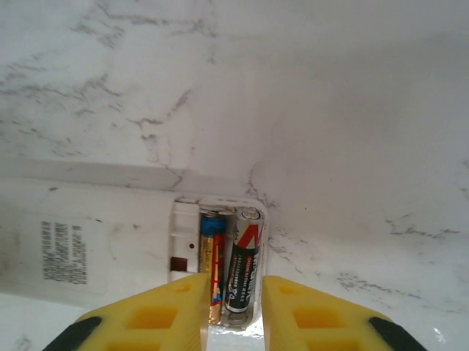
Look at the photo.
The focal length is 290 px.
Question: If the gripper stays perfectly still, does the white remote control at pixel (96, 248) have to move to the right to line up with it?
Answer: yes

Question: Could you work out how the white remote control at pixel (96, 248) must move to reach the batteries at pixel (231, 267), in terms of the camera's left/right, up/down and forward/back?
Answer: right by 5.5cm, down by 0.5cm, back by 0.7cm

